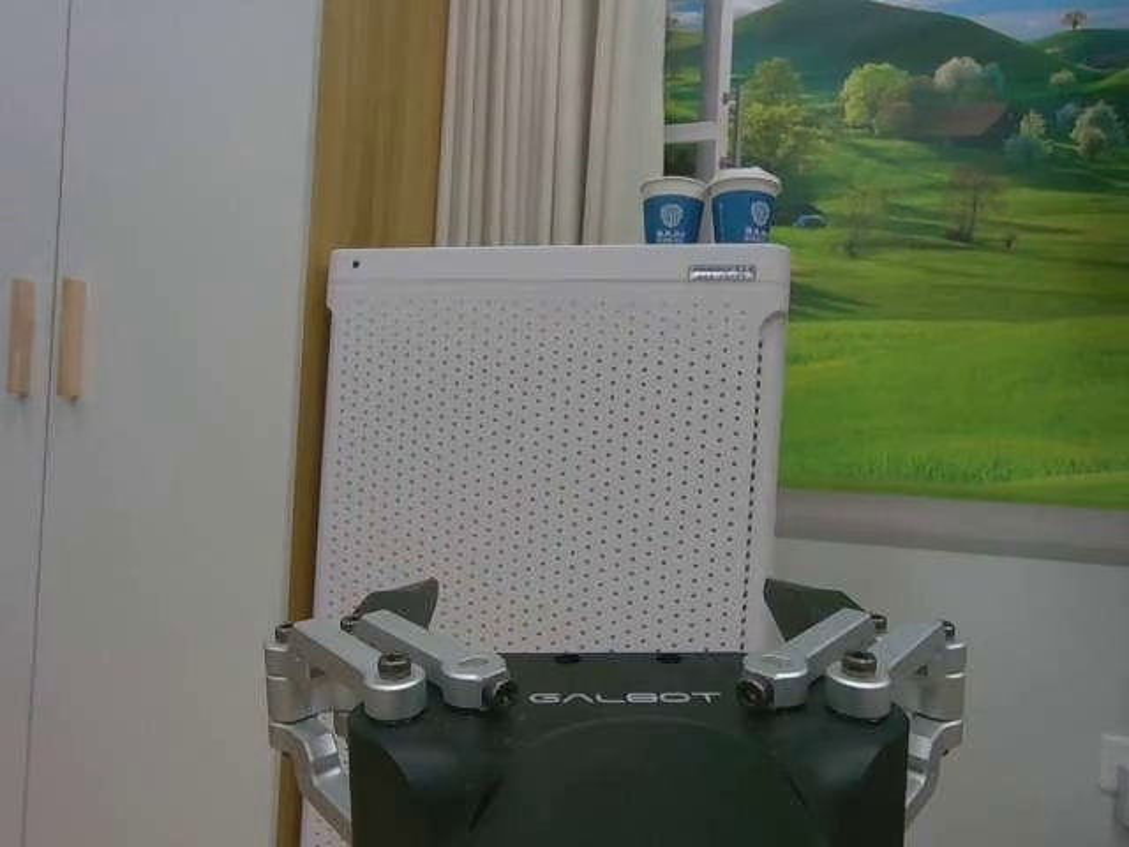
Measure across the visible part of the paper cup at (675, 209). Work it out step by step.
Actual span ≈ 7.3 cm
Endpoints: (644, 209), (702, 209)
Span in the image = 702 − 644 = 58 px
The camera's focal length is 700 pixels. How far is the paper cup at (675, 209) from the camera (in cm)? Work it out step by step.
Distance from the camera = focal length × actual span / span in the image = 700 × 7.3 / 58 = 88.1 cm
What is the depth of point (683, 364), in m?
0.75
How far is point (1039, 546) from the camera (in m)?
1.08
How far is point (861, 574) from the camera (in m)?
1.15
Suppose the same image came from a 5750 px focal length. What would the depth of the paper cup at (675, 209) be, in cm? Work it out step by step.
Distance from the camera = focal length × actual span / span in the image = 5750 × 7.3 / 58 = 723.7 cm
